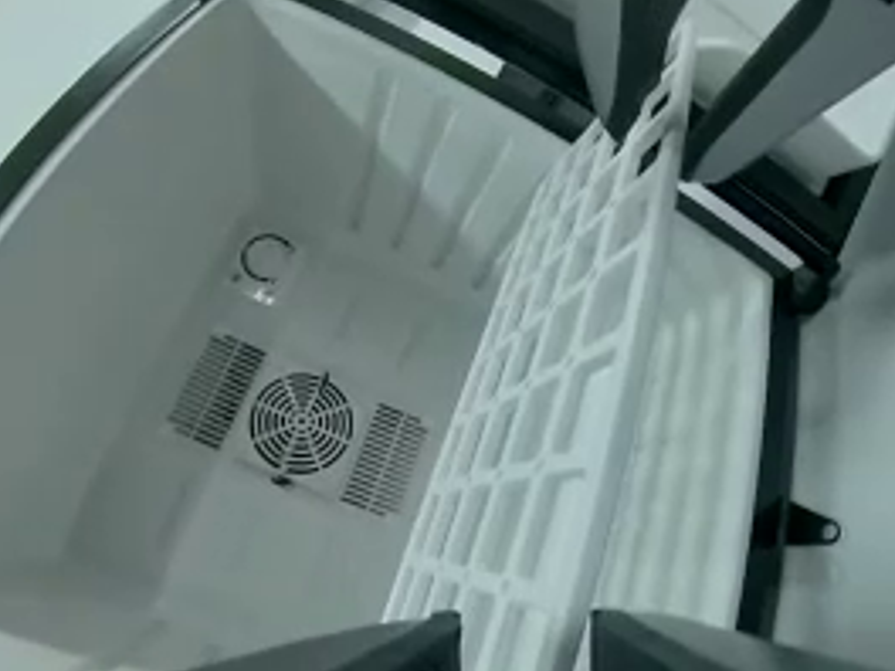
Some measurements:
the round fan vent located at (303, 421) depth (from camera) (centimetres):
38.4
